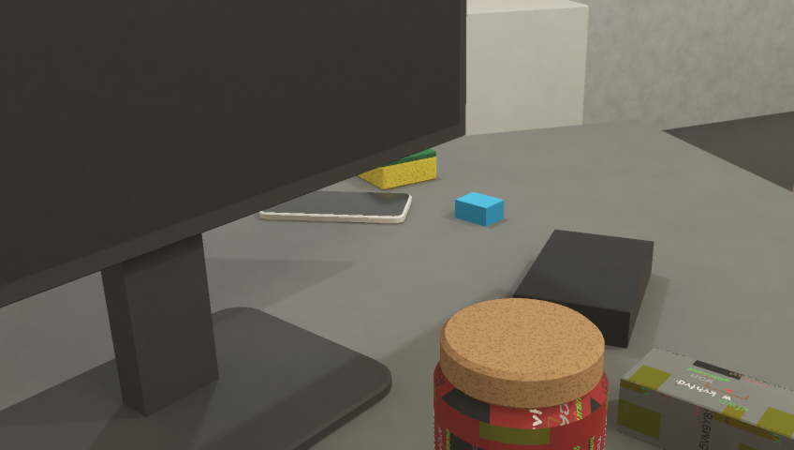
measured depth of the phone at x=343, y=207 (mm): 842
measured depth of the jar at x=520, y=379 (mm): 295
measured depth of the block at x=479, y=209 (mm): 805
measured depth of the box at x=593, y=279 (mm): 624
measured depth of the surface at x=749, y=99 (mm): 4237
measured depth of the surface at x=185, y=131 (mm): 471
larger camera distance the surface at x=64, y=61 or the surface at x=419, y=154: surface at x=419, y=154
direct distance the surface at x=64, y=61–the block at x=479, y=209 (mm): 469
